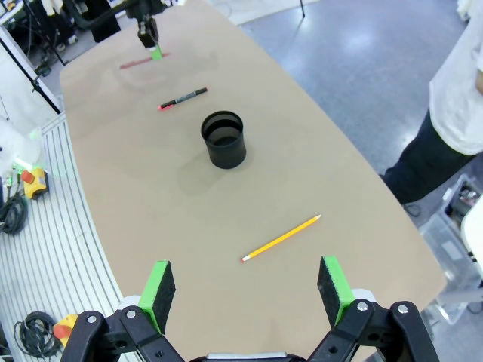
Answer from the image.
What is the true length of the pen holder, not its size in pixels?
End to end, the pen holder spans about 122 mm.

